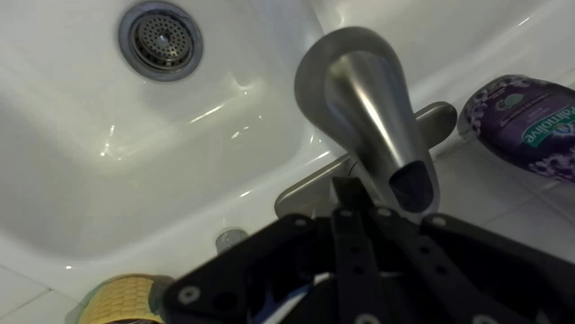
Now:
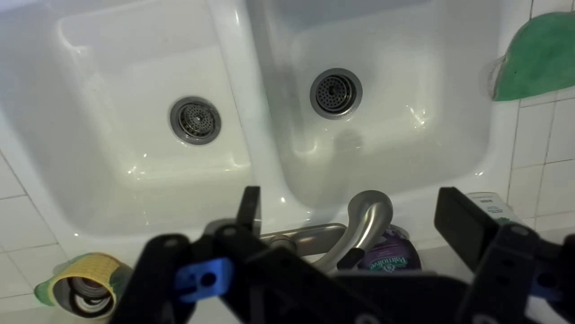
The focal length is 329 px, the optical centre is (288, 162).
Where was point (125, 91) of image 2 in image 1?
[32, 32]
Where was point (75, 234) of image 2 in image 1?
[67, 267]
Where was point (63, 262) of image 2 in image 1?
[72, 308]
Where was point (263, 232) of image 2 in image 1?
[334, 158]
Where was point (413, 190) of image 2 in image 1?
[534, 10]
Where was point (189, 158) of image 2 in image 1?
[176, 103]
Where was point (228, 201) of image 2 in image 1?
[259, 138]
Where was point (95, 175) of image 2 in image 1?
[56, 175]
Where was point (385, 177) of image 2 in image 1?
[474, 15]
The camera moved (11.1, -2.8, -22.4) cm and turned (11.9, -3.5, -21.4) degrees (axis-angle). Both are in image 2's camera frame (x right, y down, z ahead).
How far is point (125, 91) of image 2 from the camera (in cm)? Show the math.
Match in image 1: (32, 32)
Lens distortion: small
Corrected for the turn = (32, 32) rotated by (-11.9, 3.5, 21.4) degrees = (126, 38)
Parallax in y = 38 - 91 = -53 px
Pixels from centre = 38 - 162 = -124 px
Depth = (focal length × move down - pixels from centre × move ahead) / parallax = (329 × (-2.8) - (-124) × (-22.4)) / (-53) = (-921.2 - 2777.6) / (-53) = -3698.8 / (-53) = 69.8 cm
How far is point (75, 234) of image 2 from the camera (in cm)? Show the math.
Match in image 1: (67, 267)
Lens distortion: small
Corrected for the turn = (67, 267) rotated by (-11.9, 3.5, 21.4) degrees = (46, 250)
Parallax in x = 46 - 75 = -29 px
Pixels from centre = 46 - 288 = -242 px
Depth = (focal length × move right - pixels from centre × move ahead) / parallax = (329 × 11.1 - (-242) × (-22.4)) / (-29) = (3651.9 - 5420.8) / (-29) = -1768.9 / (-29) = 61.0 cm
